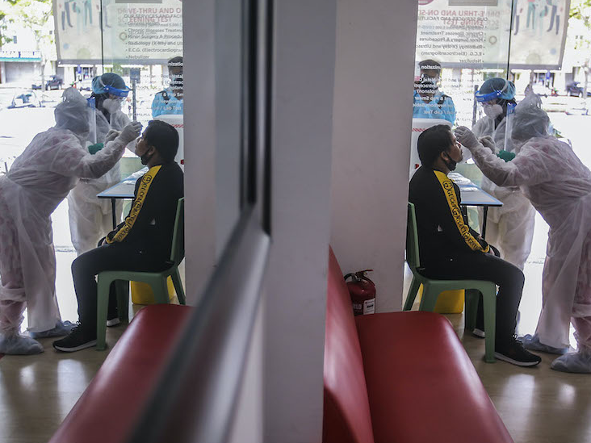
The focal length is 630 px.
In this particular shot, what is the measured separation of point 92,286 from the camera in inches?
118

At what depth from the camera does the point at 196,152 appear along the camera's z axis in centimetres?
271

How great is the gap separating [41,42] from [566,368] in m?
2.93

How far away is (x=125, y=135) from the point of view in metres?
3.31

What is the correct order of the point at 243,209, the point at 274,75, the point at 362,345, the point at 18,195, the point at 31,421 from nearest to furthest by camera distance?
the point at 243,209 < the point at 274,75 < the point at 31,421 < the point at 362,345 < the point at 18,195

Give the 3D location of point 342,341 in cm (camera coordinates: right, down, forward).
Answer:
(14, 36, 189)

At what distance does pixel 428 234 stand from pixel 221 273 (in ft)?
9.00

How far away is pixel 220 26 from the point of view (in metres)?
0.94

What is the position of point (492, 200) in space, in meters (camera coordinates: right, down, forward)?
(1.15, -0.12, 3.73)

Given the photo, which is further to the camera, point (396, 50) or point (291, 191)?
point (396, 50)

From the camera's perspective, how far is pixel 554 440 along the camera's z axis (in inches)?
102

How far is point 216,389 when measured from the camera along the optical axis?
0.49 meters

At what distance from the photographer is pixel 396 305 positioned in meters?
3.35

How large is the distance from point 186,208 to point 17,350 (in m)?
0.95

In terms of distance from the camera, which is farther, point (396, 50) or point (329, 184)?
point (396, 50)

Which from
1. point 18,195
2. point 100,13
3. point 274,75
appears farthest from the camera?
point 100,13

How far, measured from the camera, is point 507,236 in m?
4.46

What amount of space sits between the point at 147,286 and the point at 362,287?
1.07 meters

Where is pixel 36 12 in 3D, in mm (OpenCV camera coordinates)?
(-1976, -1596, 4733)

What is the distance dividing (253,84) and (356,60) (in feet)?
7.33

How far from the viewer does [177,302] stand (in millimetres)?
3104

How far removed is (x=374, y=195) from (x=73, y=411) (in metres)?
2.07

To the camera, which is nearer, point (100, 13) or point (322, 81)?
point (322, 81)
